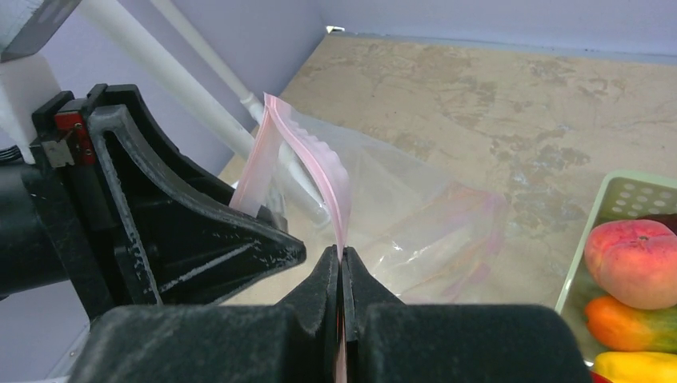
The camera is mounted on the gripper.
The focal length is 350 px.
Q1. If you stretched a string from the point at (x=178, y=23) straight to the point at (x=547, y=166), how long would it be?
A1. Approximately 626 mm

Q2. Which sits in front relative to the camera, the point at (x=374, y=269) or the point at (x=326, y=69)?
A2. The point at (x=374, y=269)

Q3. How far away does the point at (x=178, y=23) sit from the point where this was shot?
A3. Approximately 594 mm

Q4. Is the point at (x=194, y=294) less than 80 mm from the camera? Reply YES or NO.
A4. NO

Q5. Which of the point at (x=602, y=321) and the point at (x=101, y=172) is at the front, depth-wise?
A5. The point at (x=101, y=172)

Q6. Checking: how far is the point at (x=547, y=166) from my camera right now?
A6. Approximately 470 mm

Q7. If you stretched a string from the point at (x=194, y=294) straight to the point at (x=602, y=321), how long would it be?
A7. Approximately 360 mm

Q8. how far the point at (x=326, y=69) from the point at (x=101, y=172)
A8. Approximately 694 mm

